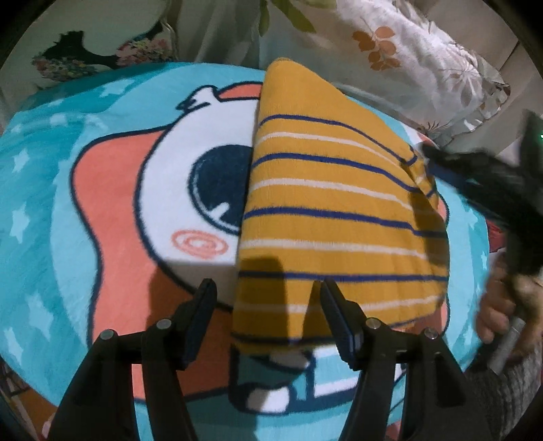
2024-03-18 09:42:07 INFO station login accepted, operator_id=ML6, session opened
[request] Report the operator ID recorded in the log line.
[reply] ML6
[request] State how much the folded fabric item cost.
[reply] I can't tell its price from the photo.
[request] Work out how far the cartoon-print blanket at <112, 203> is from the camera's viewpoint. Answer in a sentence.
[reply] Looking through the camera, the cartoon-print blanket at <112, 203> is about 15.4 cm away.
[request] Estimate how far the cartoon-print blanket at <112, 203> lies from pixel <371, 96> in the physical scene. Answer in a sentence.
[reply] Measured in 3D, the distance from pixel <371, 96> to the cartoon-print blanket at <112, 203> is 38.7 cm.
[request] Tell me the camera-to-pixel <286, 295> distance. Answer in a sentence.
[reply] From the lens, pixel <286, 295> is about 12.0 cm away.
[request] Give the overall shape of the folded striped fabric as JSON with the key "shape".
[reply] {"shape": "roughly triangular, wider toward the bottom"}
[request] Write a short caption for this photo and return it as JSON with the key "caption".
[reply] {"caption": "A folded striped cloth item lies on a colorful cartoon-print fabric in front of a black gripper"}
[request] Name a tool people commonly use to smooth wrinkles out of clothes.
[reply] An iron
